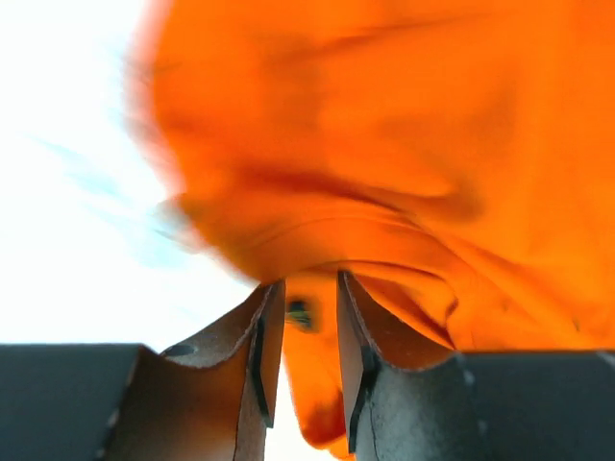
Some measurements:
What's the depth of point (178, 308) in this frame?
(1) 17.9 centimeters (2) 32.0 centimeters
(1)

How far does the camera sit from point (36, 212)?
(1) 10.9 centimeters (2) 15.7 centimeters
(2)

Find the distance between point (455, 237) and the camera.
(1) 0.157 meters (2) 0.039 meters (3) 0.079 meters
(1)

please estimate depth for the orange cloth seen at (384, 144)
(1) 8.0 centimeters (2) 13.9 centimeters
(2)

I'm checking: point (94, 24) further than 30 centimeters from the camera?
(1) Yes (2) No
(2)

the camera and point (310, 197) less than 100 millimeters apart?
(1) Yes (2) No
(2)

